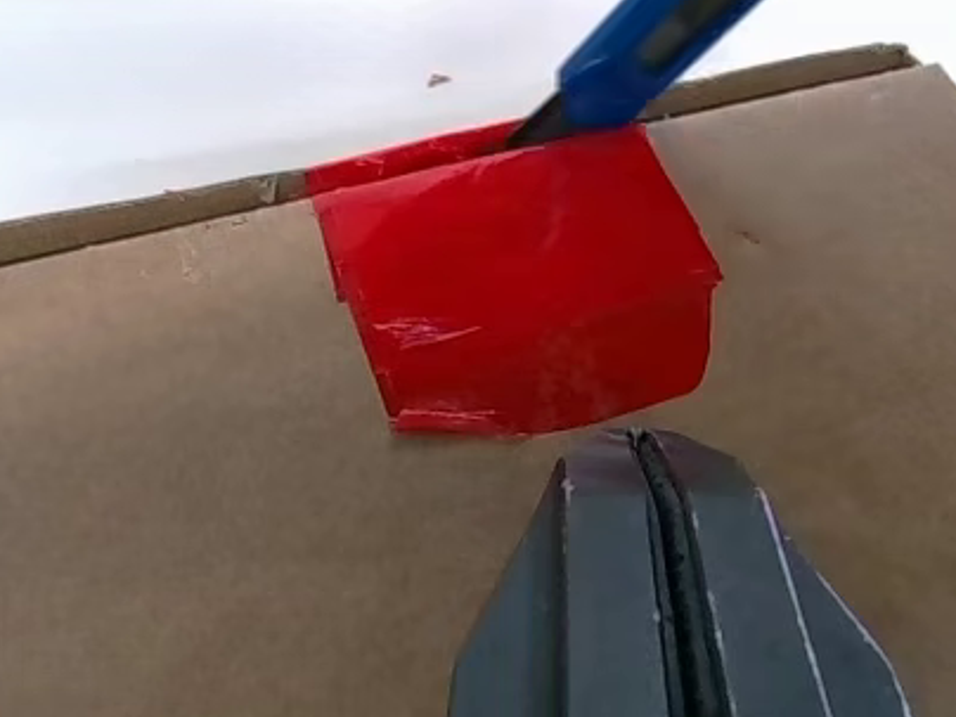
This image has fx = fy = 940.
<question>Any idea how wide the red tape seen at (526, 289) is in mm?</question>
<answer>Close to 47 millimetres.</answer>
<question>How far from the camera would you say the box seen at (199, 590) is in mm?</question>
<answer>97 millimetres, roughly.</answer>
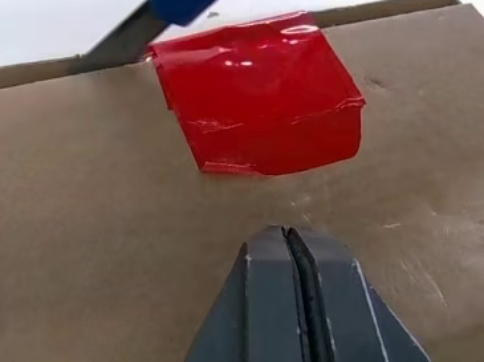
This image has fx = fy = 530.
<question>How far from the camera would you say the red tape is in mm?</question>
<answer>127 millimetres, roughly.</answer>
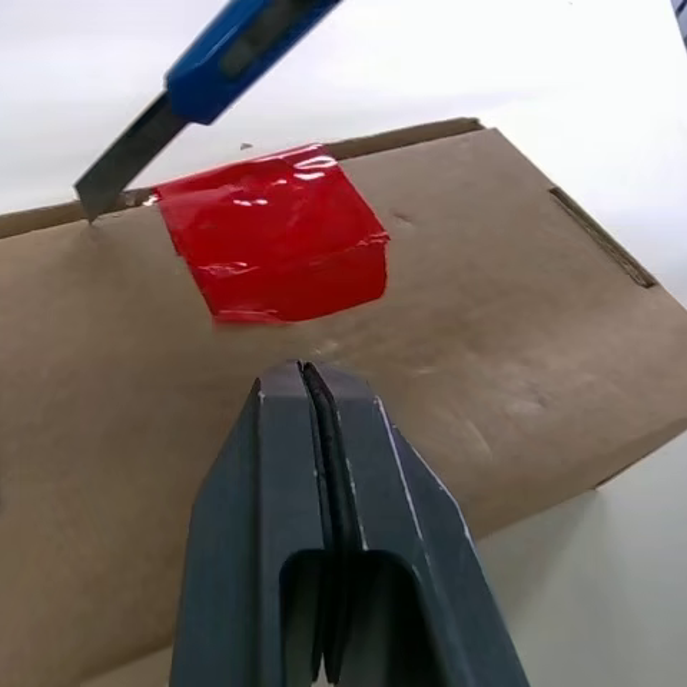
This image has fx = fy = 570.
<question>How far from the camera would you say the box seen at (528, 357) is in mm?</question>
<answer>119 millimetres, roughly.</answer>
